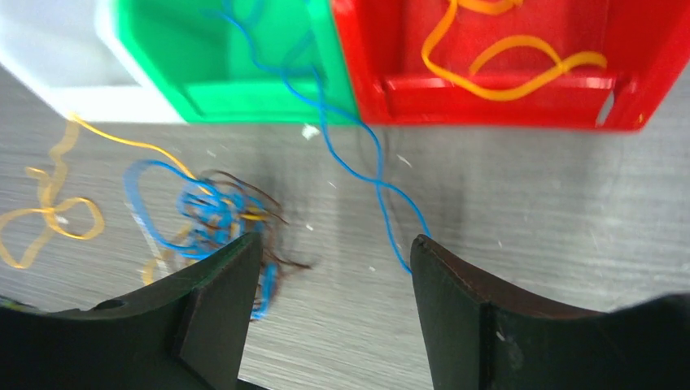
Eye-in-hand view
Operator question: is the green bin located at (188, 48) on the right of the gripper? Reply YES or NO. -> NO
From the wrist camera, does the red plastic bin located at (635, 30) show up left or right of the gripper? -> right
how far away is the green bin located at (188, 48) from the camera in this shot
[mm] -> 211 millimetres
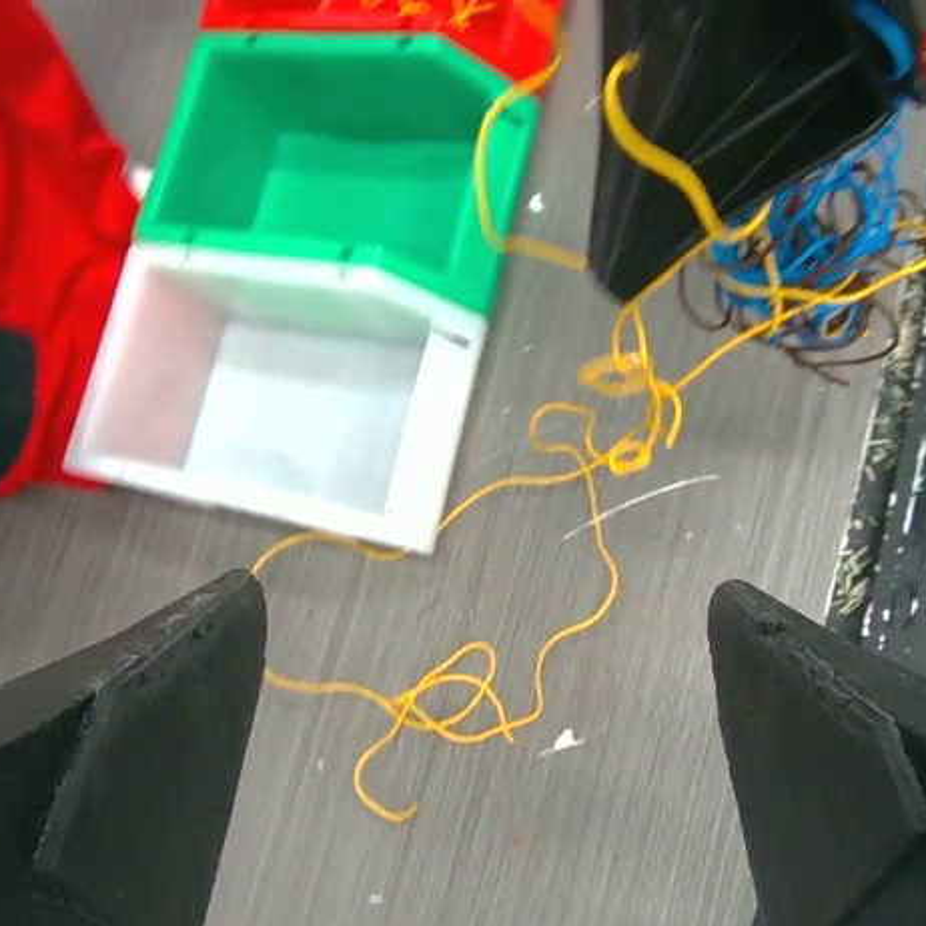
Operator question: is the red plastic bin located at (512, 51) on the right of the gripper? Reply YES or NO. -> YES
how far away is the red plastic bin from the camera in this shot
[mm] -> 439 millimetres
